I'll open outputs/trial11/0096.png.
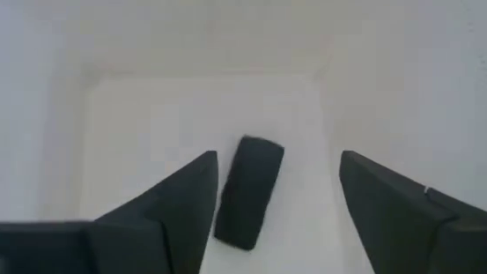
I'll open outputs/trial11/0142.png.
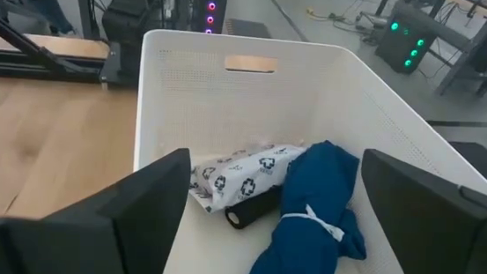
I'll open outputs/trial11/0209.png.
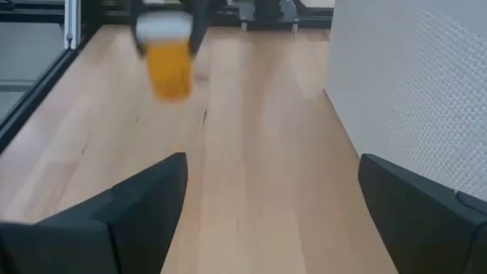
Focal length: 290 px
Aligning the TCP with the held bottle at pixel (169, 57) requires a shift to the left.
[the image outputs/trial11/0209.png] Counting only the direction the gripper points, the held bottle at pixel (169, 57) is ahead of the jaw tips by 14.4 cm.
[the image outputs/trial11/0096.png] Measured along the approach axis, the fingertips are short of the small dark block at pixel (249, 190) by 13.1 cm.
